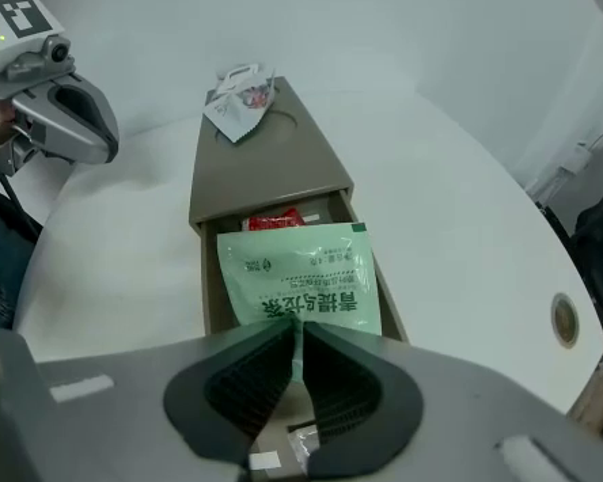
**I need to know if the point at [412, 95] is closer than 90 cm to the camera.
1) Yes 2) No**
1)

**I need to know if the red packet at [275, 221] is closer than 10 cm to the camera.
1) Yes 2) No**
2)

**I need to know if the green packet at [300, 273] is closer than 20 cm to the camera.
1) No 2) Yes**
2)

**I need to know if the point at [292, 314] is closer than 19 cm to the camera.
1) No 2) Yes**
2)

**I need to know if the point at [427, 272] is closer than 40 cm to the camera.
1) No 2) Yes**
2)

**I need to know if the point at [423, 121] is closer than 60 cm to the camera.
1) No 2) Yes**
2)

